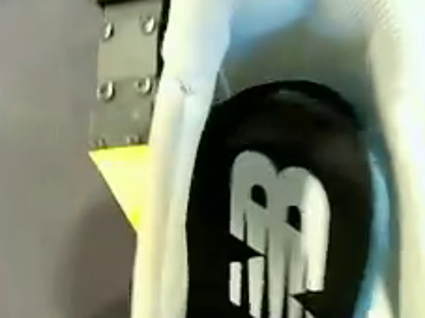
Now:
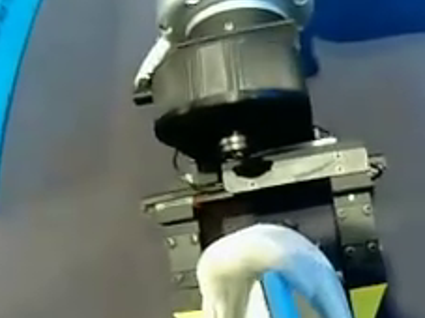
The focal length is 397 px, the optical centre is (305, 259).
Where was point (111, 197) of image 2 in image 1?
[33, 20]
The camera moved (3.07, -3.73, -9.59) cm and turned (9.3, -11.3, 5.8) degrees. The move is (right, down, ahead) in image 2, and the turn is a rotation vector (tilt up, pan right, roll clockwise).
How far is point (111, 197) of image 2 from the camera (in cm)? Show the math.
In image 1: (33, 20)
Lens distortion: too large to triangulate
Depth by eye ~ 28.4 cm
